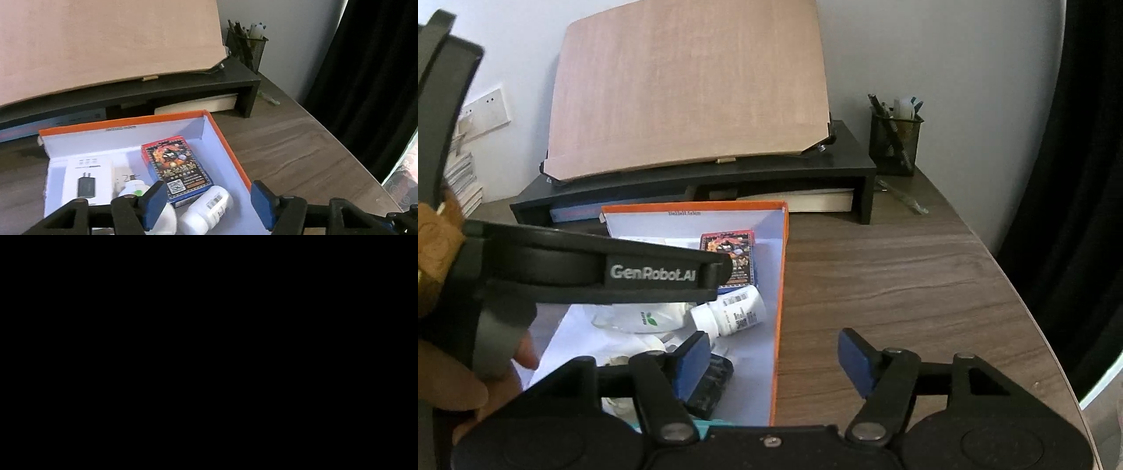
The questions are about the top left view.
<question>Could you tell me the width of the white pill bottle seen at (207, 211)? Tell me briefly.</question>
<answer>roughly 3.2 centimeters</answer>
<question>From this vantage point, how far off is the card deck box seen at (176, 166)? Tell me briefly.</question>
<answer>Around 26.1 centimeters.</answer>
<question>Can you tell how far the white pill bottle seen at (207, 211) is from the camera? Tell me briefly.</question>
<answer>Approximately 21.1 centimeters.</answer>
